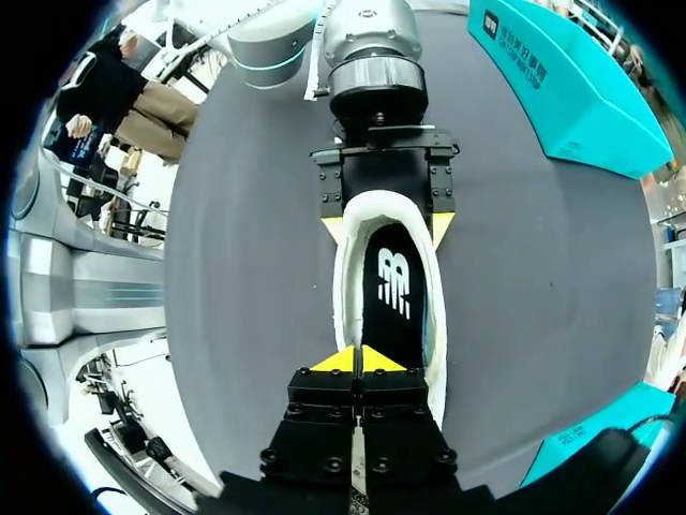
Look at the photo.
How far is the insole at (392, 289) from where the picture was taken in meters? around 0.190 m
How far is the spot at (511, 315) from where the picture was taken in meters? around 0.200 m
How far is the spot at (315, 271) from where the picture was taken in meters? around 0.247 m
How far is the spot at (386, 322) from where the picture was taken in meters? around 0.190 m
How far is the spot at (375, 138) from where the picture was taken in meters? around 0.170 m
